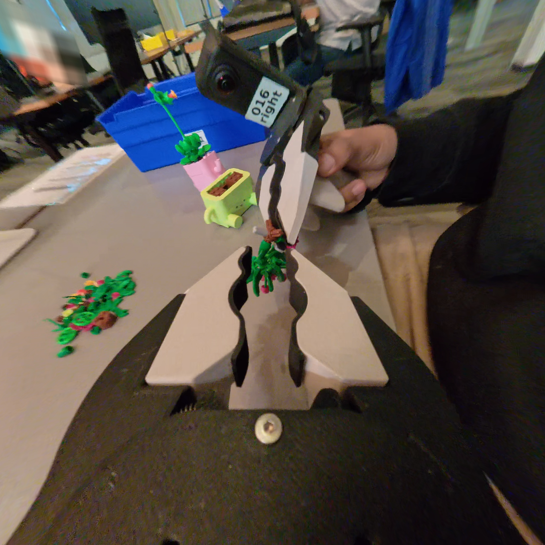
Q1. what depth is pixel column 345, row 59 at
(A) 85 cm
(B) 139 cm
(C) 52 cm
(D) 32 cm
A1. (B)

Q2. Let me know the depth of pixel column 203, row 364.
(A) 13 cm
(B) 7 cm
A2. (B)

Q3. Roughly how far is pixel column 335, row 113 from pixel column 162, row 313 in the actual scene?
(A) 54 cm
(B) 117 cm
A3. (A)

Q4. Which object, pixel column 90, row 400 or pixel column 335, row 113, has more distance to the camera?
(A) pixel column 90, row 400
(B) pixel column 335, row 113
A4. (B)

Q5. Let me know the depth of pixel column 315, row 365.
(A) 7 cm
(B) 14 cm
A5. (A)

